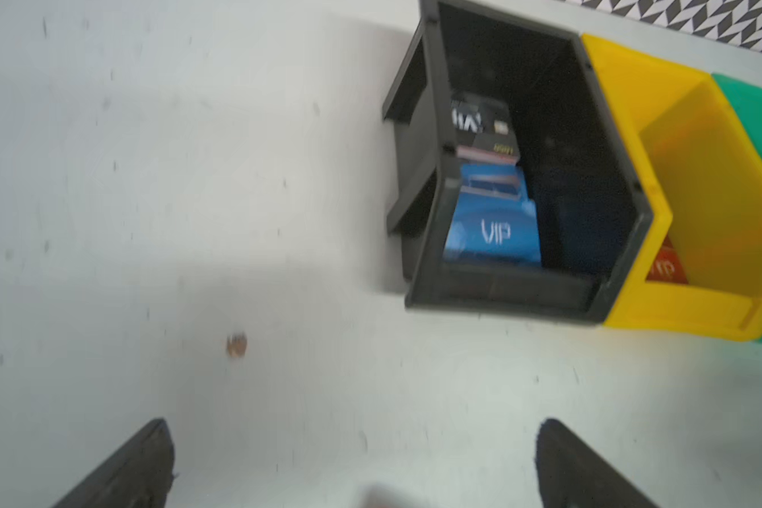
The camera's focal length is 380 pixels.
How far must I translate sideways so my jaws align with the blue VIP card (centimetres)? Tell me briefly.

For the blue VIP card: 10 centimeters to the right.

